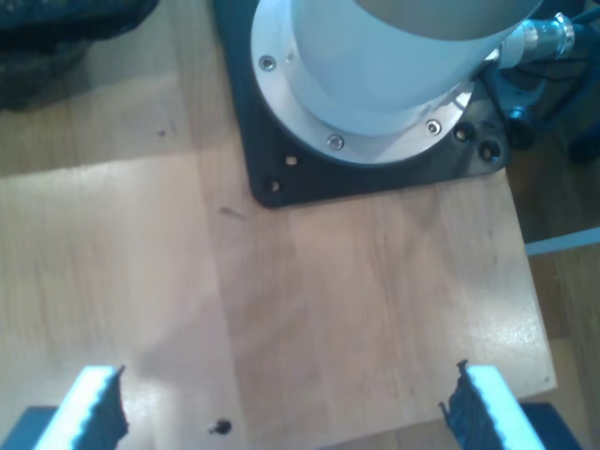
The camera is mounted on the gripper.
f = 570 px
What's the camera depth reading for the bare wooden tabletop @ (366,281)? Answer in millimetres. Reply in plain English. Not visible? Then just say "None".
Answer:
The camera's distance to the bare wooden tabletop @ (366,281) comes out to 305 mm.
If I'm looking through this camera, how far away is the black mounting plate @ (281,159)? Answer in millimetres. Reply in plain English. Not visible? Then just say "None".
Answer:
The estimated depth of the black mounting plate @ (281,159) from the camera is 303 mm.
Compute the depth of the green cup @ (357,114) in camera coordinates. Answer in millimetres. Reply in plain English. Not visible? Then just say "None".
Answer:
None
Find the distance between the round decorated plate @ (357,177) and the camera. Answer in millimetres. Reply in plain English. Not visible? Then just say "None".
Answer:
None
